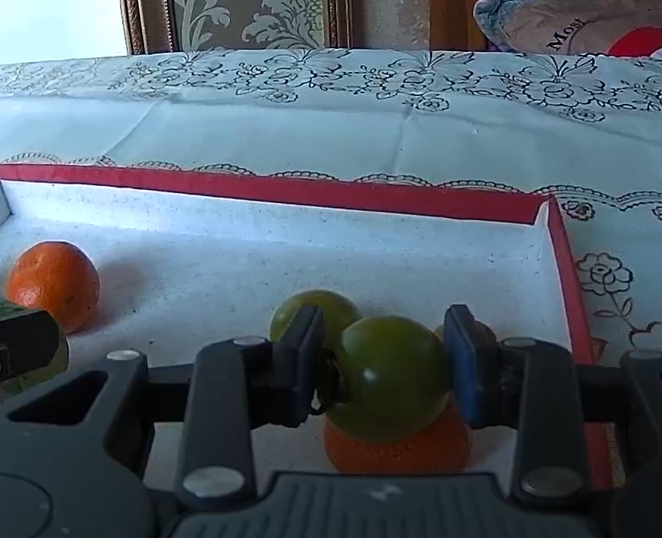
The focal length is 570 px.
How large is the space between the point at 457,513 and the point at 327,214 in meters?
0.222

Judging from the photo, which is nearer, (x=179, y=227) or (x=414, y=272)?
(x=414, y=272)

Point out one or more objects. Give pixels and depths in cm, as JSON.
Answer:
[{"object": "smooth green fruit", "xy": [389, 377], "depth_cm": 12.0}]

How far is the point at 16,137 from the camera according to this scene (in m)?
0.423

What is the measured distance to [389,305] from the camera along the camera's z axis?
24.3 centimetres

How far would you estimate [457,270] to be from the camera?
0.257m

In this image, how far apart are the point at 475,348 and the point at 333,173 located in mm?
253

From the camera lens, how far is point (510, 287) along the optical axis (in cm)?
24.4

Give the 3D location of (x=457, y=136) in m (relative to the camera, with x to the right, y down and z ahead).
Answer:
(0.085, -0.088, 0.373)

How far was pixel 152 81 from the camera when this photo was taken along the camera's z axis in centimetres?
51.0

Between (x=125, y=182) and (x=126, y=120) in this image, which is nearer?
(x=125, y=182)

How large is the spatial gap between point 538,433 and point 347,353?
6.0 cm

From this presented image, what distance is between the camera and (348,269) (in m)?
0.264

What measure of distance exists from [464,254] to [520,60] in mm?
325

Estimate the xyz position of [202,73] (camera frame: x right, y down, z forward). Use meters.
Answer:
(-0.126, -0.183, 0.520)

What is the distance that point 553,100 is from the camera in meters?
0.423

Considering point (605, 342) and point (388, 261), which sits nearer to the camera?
point (605, 342)

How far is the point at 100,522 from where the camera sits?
53mm
